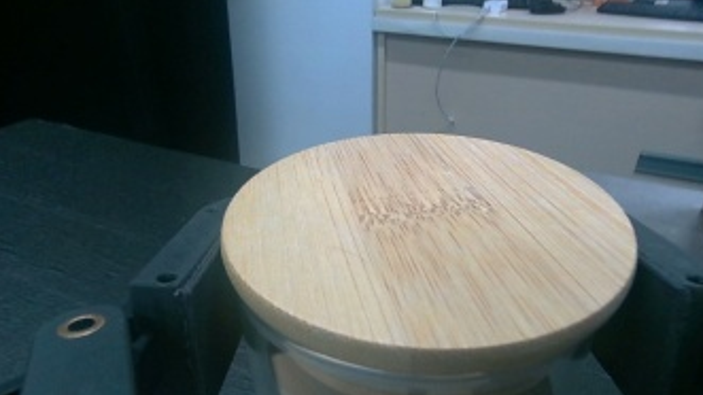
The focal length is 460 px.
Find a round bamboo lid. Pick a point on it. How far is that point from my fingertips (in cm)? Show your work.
Where the fingertips would meet: pixel (401, 222), depth ≈ 11.2 cm
Round bamboo lid: pixel (430, 253), depth ≈ 6.6 cm
Ahead = object depth - fingertip depth = 6.6 - 11.2 = -4.6 cm
Right of the fingertips ≈ 0.1 cm
Down from the fingertips ≈ 0.2 cm
Straight-line distance = sqrt(ahead^2 + right^2 + down^2) = sqrt((-4.6)^2 + 0.1^2 + 0.2^2) = 4.6 cm
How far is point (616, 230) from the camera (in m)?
0.072
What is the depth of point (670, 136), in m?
1.260
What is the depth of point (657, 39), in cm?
115.5
